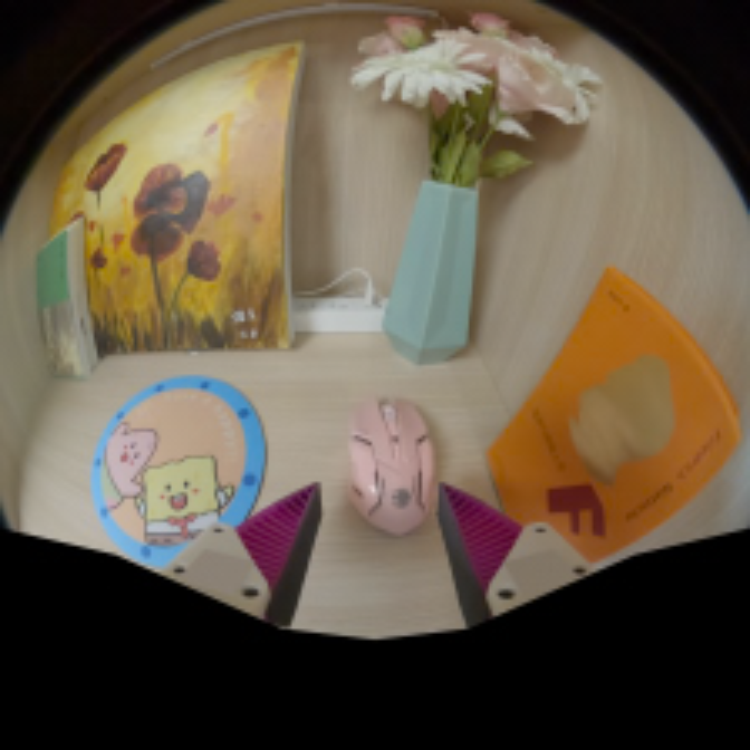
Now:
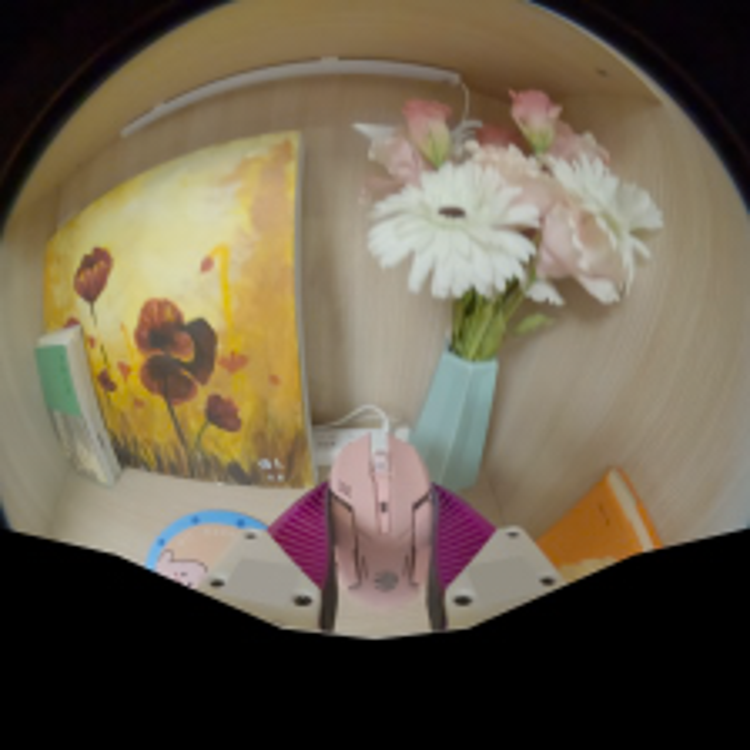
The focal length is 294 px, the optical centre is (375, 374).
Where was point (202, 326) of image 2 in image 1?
[198, 177]
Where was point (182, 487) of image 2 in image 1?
[154, 361]
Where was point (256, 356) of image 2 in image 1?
[243, 196]
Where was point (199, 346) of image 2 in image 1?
[191, 196]
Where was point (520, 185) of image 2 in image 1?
[471, 43]
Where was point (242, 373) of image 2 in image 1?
[228, 214]
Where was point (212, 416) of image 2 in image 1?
[193, 266]
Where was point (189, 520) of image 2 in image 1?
[152, 389]
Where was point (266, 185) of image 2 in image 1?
[271, 72]
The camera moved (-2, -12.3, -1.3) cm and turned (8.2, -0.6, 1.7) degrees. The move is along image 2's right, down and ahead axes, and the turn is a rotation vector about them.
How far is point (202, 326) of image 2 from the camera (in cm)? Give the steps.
Match in image 1: (198, 177)
Lens distortion: too large to triangulate
Depth by eye: about 25.3 cm
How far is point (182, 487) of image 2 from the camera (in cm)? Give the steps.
Match in image 1: (154, 361)
Lens distortion: too large to triangulate
Depth by eye: about 32.0 cm
